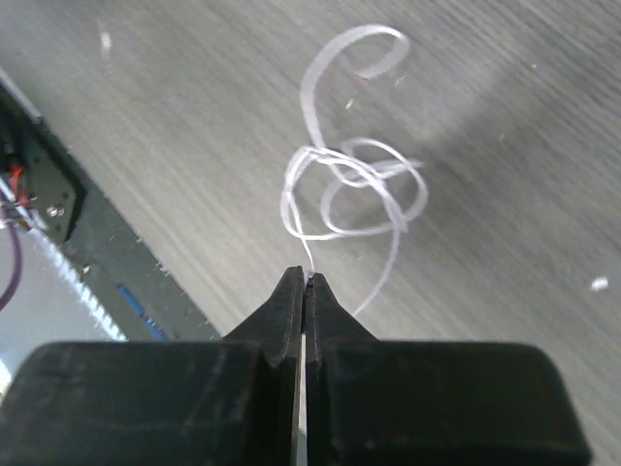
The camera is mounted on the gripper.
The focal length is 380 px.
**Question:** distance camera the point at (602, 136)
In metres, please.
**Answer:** It's 0.118 metres away.

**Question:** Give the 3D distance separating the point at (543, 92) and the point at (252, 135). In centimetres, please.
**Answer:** About 12.5 centimetres apart.

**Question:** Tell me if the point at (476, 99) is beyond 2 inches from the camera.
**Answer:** Yes.

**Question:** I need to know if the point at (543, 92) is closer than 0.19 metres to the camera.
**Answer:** Yes.

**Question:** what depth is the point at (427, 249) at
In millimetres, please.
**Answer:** I'd say 160 millimetres.

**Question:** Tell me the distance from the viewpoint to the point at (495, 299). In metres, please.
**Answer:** About 0.151 metres from the camera.

